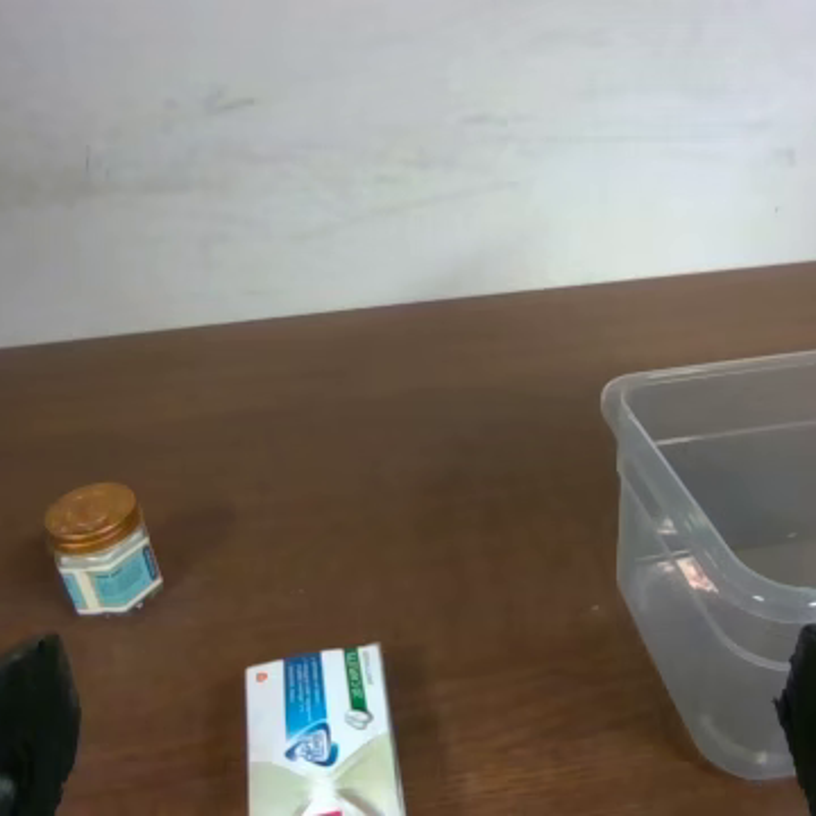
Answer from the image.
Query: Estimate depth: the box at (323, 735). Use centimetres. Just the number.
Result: 24.5
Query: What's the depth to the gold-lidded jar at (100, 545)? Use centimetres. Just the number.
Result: 31.0
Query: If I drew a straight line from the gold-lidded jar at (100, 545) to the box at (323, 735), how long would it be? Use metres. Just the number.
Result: 0.133
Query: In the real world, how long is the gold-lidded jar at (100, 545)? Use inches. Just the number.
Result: 2.3
